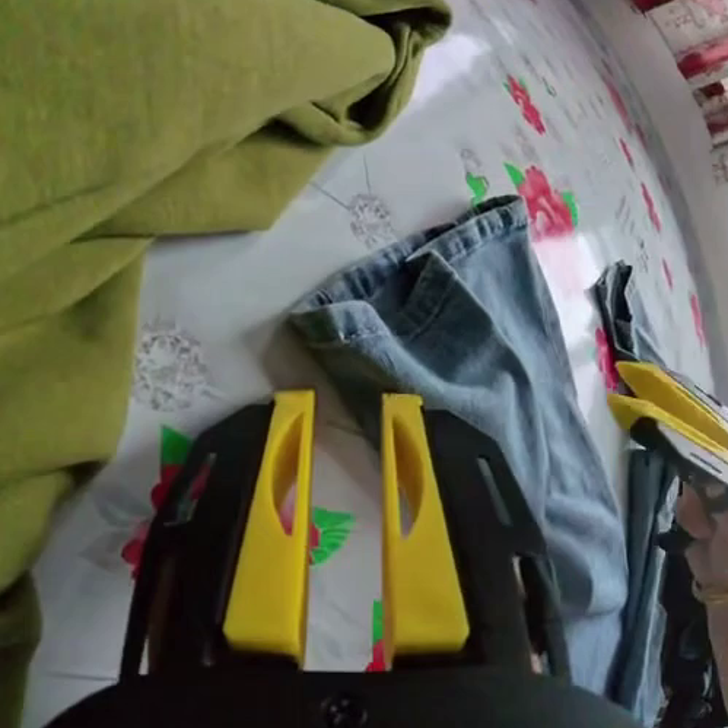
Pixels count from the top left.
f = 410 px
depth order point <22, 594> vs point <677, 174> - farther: point <677, 174>
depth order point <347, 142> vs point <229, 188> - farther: point <347, 142>
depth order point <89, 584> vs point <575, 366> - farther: point <575, 366>
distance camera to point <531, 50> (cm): 59
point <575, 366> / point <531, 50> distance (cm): 60
